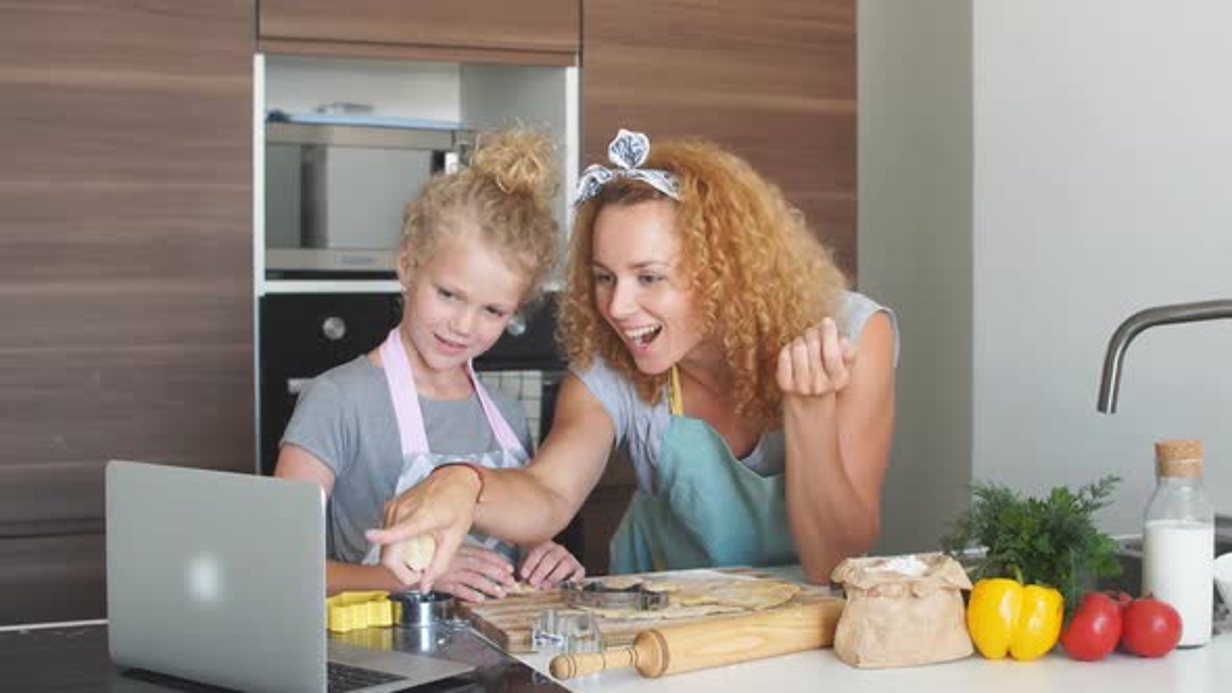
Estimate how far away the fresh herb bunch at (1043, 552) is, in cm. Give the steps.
Edge pixels: (944, 545), (1117, 546)
Actual size ≈ 17.2 cm
Size in the image = sqrt((1117 - 944)^2 + (546 - 545)^2) = 173 px
Focal length ≈ 1620 px
Depth = focal length * actual size / size in the image = 1620 * 17.2 / 173 = 161.1 cm
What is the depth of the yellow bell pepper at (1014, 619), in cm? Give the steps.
Edge pixels: (965, 618), (1064, 618)
Actual size ≈ 9.4 cm
Size in the image = 1064 - 965 = 99 px
Depth = focal length * actual size / size in the image = 1620 * 9.4 / 99 = 153.8 cm
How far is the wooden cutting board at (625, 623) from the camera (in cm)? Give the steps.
Edge pixels: (473, 626), (828, 587)
Actual size ≈ 36.3 cm
Size in the image = sqrt((828 - 473)^2 + (626 - 587)^2) = 357 px
Depth = focal length * actual size / size in the image = 1620 * 36.3 / 357 = 164.7 cm
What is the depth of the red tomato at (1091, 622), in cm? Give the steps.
Edge pixels: (1092, 592), (1092, 661)
Actual size ≈ 6.5 cm
Size in the image = 661 - 592 = 69 px
Depth = focal length * actual size / size in the image = 1620 * 6.5 / 69 = 152.6 cm
